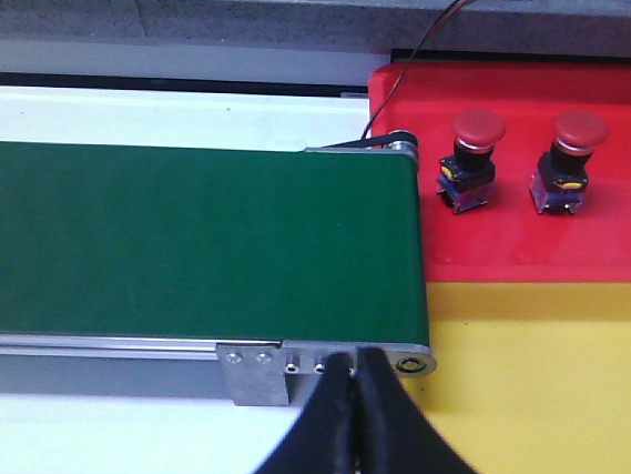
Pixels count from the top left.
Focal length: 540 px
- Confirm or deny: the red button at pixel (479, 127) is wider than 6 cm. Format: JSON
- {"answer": false}
